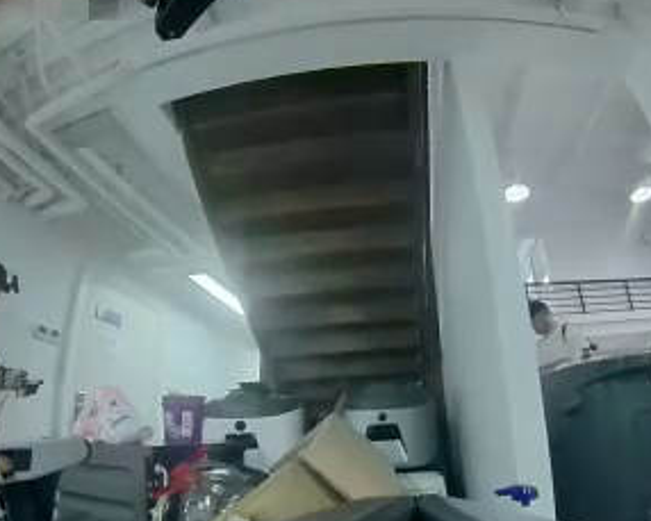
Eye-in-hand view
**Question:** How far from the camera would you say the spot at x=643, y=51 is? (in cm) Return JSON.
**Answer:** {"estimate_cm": 104.0}

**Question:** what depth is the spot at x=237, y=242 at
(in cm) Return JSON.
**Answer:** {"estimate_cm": 232.3}

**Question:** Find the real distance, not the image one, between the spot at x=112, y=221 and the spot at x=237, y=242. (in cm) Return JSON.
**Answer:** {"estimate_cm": 123.2}

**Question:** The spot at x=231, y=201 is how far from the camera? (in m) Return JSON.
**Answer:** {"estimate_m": 2.186}

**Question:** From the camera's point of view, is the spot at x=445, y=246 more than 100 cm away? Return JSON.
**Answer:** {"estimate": true}

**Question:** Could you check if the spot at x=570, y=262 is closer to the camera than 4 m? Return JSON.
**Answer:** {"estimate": false}

